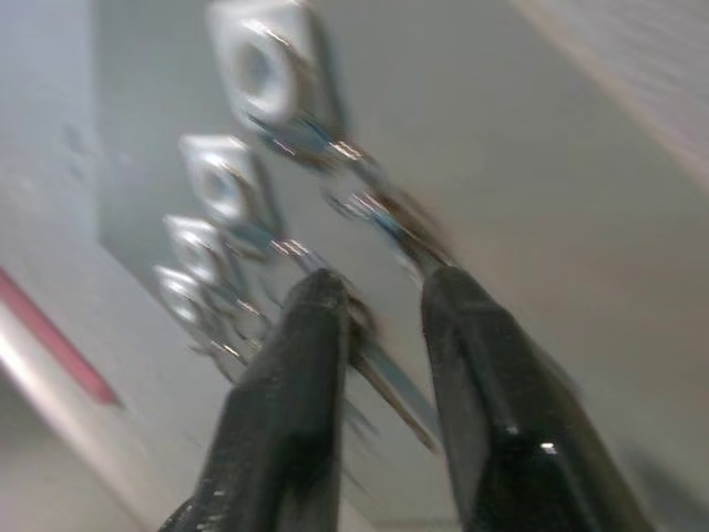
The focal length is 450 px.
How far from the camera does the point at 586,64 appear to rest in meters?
0.10

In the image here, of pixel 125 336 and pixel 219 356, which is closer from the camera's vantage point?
pixel 219 356

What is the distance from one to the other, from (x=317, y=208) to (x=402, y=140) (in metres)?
0.05

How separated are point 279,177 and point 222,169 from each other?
26 millimetres

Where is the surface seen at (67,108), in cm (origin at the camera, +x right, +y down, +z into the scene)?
(-16.5, -8.8, 26.3)

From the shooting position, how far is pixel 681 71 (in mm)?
90

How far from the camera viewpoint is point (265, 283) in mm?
228

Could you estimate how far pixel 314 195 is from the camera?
0.17 m

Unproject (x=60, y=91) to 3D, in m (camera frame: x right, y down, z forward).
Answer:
(-0.165, -0.095, 0.257)

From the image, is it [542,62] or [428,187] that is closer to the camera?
[542,62]

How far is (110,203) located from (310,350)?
0.27m

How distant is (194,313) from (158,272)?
3.6 centimetres

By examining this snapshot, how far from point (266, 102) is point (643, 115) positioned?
107 mm

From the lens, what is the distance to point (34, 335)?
69.4cm

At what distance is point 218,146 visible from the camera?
0.601ft

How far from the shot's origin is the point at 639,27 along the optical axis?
0.295 ft

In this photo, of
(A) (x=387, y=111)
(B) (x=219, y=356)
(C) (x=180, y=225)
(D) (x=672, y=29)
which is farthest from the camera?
(B) (x=219, y=356)

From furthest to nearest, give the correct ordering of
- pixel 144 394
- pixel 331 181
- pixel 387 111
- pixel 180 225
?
1. pixel 144 394
2. pixel 180 225
3. pixel 331 181
4. pixel 387 111

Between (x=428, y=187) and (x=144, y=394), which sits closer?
(x=428, y=187)

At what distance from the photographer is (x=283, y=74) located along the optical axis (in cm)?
13.9

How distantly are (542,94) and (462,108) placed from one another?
2.0cm

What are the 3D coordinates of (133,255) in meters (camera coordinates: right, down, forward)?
(-0.150, -0.002, 0.311)

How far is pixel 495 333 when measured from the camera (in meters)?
0.07
